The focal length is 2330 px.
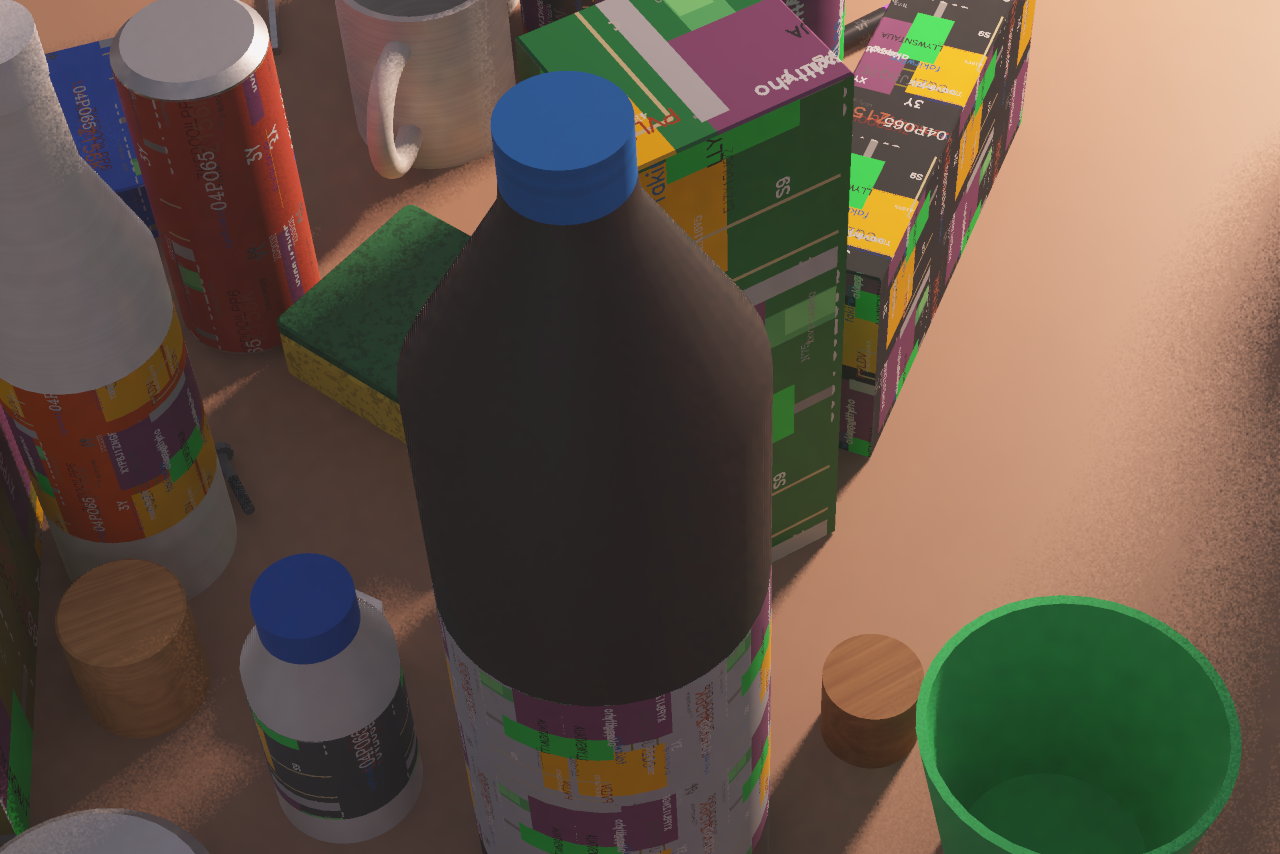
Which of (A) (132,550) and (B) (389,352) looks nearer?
(A) (132,550)

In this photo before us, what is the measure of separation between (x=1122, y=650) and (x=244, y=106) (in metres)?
0.334

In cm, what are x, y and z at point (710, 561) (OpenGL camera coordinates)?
(1.7, -3.2, -54.6)

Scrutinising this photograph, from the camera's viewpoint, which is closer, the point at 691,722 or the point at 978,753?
the point at 691,722

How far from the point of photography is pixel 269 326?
848 millimetres

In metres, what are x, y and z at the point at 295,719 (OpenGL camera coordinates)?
(-0.100, -0.085, -0.675)

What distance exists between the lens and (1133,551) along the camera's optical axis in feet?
2.589

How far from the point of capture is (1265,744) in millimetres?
740

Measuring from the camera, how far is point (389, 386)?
0.810 m

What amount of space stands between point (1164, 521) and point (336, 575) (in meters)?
0.296

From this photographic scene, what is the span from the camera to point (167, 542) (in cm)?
76.6

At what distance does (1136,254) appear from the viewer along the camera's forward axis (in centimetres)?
87.6

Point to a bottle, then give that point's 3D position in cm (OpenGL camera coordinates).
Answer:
(596, 500), at (-1.0, -1.6, -51.4)

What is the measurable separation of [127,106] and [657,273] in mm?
330

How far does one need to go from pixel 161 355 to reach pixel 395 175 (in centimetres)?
19.0

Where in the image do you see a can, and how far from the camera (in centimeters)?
(217, 166), 78.3 centimeters

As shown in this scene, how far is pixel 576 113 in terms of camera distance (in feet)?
1.588

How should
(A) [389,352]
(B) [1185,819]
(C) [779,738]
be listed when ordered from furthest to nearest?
1. (A) [389,352]
2. (C) [779,738]
3. (B) [1185,819]

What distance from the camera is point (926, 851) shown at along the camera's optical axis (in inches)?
28.36
